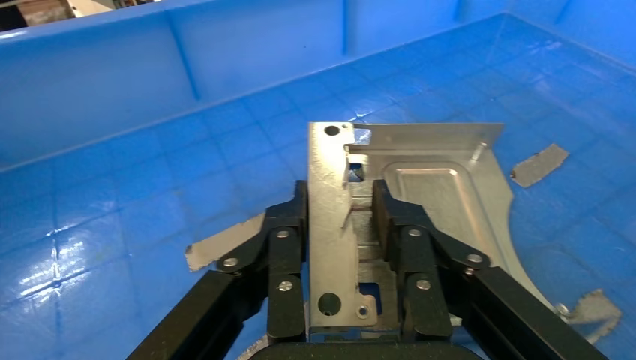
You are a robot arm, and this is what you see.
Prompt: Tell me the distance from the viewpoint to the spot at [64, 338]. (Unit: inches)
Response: It's 7.0 inches away.

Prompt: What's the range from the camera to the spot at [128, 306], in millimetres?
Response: Looks like 189 millimetres.

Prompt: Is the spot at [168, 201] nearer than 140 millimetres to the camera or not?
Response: no

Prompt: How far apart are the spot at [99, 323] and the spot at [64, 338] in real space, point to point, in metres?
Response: Around 0.018 metres.

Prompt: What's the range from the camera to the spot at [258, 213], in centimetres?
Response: Roughly 23.2 centimetres.

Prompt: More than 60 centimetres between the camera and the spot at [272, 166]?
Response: no

